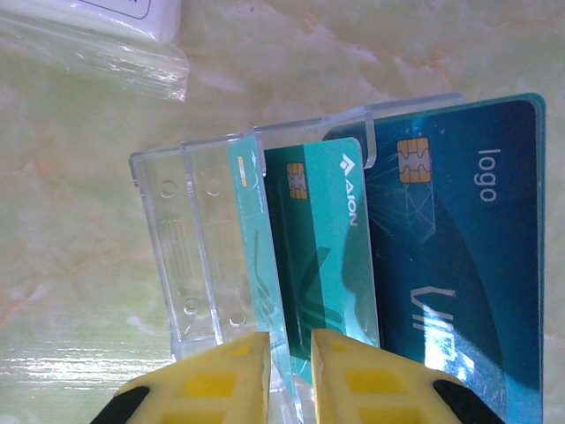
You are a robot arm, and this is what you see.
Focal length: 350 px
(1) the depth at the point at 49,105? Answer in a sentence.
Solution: From the look of it, the point at 49,105 is 15.7cm from the camera.
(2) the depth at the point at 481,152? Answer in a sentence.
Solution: From the look of it, the point at 481,152 is 7.5cm from the camera.
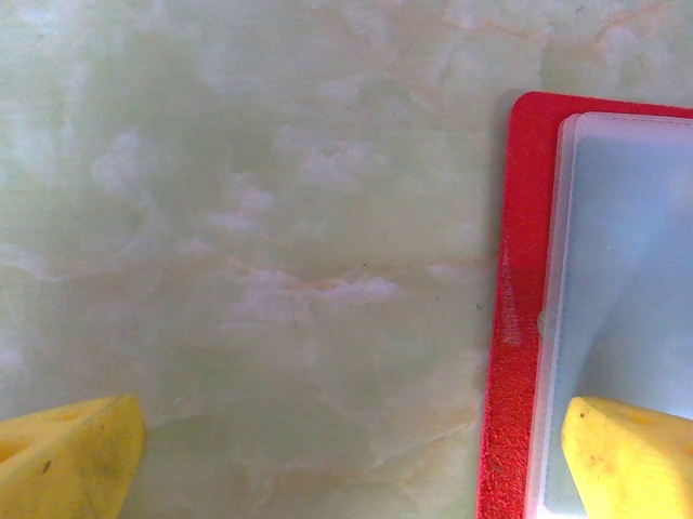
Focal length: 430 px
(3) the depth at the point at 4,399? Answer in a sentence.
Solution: From the look of it, the point at 4,399 is 9.4cm from the camera.
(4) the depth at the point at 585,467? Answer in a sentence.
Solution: From the look of it, the point at 585,467 is 8.6cm from the camera.
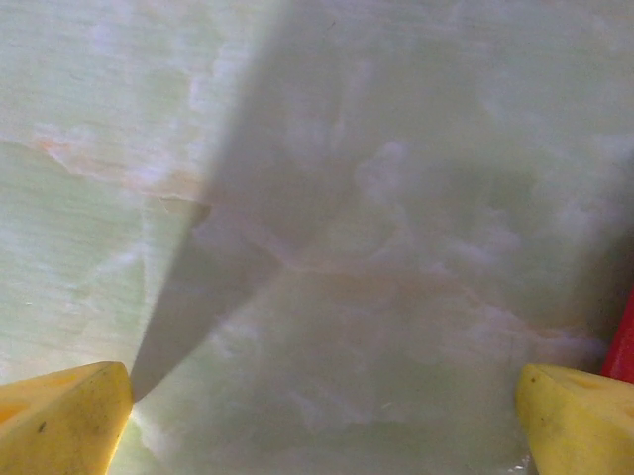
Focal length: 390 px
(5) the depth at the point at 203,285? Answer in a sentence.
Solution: From the look of it, the point at 203,285 is 9.3cm from the camera.
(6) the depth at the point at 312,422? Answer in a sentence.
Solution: From the look of it, the point at 312,422 is 9.5cm from the camera.
